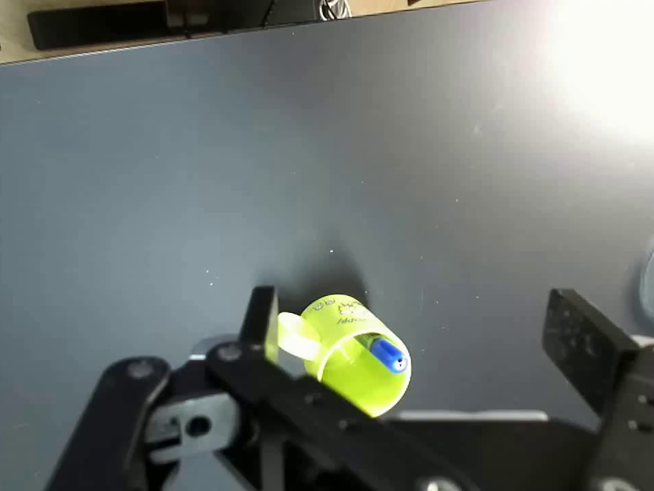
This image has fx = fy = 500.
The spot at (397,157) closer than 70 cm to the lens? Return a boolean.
True

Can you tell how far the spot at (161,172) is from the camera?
43.0 cm

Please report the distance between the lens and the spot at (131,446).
8.5 cm

